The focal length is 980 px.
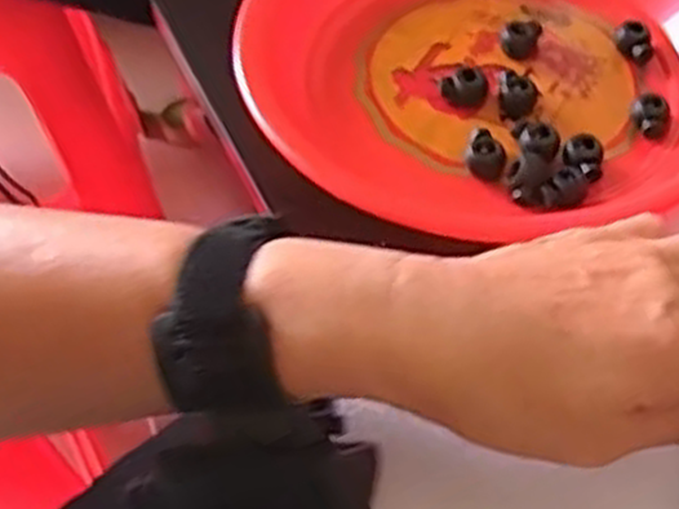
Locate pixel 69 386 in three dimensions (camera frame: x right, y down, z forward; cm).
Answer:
(-8.5, 4.3, 32.7)

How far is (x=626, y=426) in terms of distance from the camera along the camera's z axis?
0.29 meters

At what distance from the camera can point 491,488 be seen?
0.32m

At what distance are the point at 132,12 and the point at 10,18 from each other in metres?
0.12

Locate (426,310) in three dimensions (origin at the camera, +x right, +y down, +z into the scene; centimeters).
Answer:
(2.6, 1.6, 28.8)

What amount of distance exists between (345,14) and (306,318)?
251 millimetres

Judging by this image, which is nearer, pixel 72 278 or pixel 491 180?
pixel 72 278

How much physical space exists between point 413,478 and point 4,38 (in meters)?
0.81

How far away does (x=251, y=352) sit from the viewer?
294 millimetres

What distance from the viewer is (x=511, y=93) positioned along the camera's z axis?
17.76 inches

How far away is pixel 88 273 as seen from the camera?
0.31 meters

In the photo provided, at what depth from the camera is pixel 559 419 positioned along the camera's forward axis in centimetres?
28.7

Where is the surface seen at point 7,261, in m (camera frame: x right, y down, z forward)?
(-0.097, 0.003, 0.312)

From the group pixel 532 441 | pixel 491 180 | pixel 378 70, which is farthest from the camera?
pixel 378 70

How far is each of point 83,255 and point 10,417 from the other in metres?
0.07

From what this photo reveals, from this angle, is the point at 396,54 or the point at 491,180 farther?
the point at 396,54

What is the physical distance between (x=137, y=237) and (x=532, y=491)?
0.497ft

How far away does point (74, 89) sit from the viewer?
1054 millimetres

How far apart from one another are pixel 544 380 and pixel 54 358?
0.497 feet

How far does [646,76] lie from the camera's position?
1.545 ft

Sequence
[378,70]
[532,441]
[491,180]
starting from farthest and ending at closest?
[378,70] → [491,180] → [532,441]

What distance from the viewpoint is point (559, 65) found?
0.47 metres
